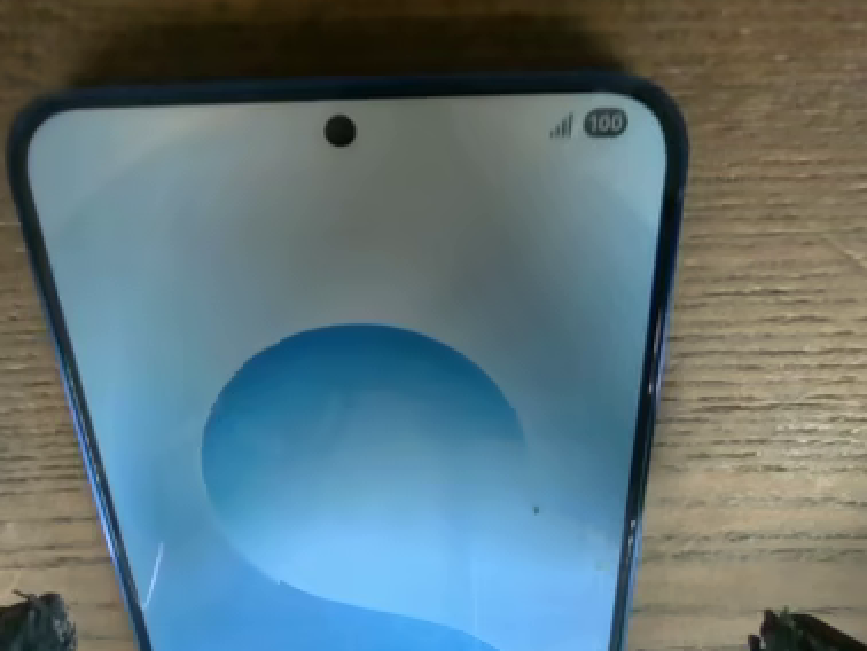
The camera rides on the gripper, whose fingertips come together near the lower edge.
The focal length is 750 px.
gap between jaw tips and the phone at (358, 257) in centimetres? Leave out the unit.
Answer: 5.0
